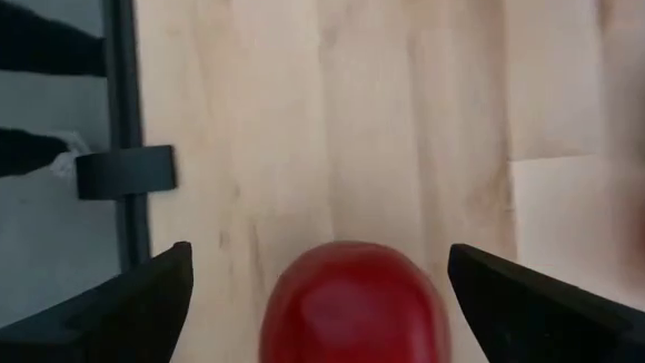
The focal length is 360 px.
if the hand moves 20 millimeters straight ahead, does it still fall short of the red fruit at pixel (354,316)
A. Yes
B. No
Answer: B.
Is the closest approach of the TCP's axis to the red fruit at pixel (354,316) within 20 millimeters?
A. Yes
B. No
Answer: B.
